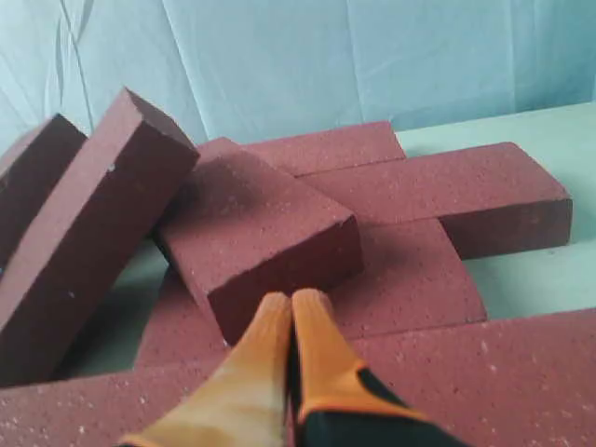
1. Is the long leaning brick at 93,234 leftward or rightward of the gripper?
left
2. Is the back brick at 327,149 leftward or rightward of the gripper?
right
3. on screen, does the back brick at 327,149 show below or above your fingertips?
above
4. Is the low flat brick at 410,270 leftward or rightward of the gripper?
right
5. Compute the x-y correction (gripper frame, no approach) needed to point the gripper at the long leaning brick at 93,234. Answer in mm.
left by 142 mm; down by 64 mm
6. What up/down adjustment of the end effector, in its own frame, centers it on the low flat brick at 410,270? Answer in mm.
down by 91 mm
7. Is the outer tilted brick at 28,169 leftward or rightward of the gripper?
left
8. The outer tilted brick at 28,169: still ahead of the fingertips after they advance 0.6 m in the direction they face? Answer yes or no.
no
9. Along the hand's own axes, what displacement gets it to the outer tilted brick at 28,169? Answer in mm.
left by 256 mm; down by 53 mm; forward by 336 mm
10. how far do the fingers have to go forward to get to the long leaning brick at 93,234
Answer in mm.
203 mm
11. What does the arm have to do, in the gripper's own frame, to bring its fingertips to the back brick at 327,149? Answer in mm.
right by 42 mm; down by 57 mm; forward by 428 mm
